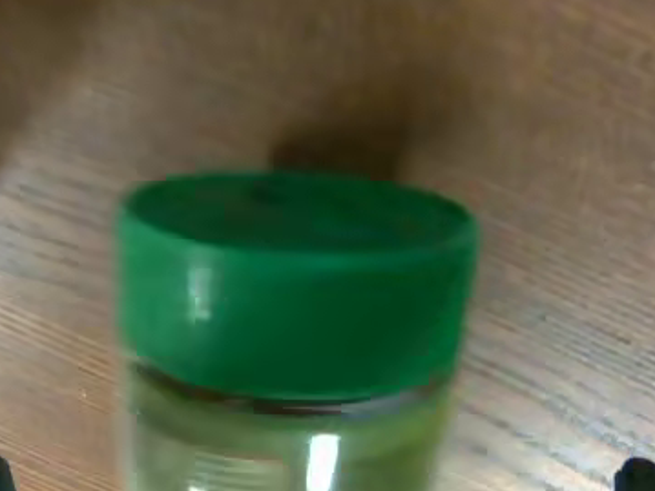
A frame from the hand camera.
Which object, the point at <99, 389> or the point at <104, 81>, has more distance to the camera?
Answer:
the point at <99, 389>
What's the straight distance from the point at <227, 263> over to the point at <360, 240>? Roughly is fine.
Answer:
2 cm
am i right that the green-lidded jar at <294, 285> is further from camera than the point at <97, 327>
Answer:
no
